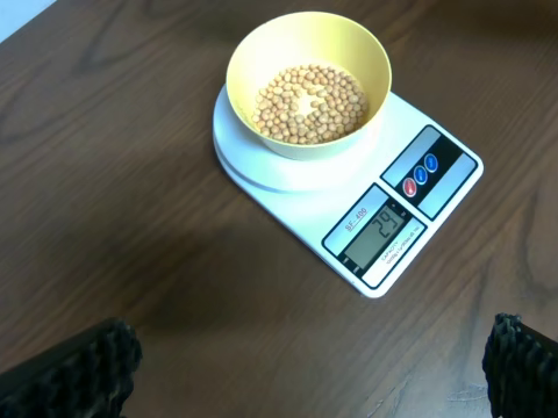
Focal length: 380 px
Query: does the spot at (524, 130) sit further than 20 cm away from the lens
(a) No
(b) Yes
Result: b
Query: does the spot at (363, 19) sit further than 20 cm away from the lens
(a) Yes
(b) No
Result: a
Query: does the spot at (448, 301) sit further than 60 cm away from the lens
(a) No
(b) Yes
Result: a
Query: does the spot at (156, 132) sit further than 27 cm away from the lens
(a) No
(b) Yes
Result: b
Query: does the spot at (215, 78) sit further than 22 cm away from the lens
(a) No
(b) Yes
Result: b
Query: does the spot at (176, 214) sit further than 80 cm away from the lens
(a) Yes
(b) No
Result: b
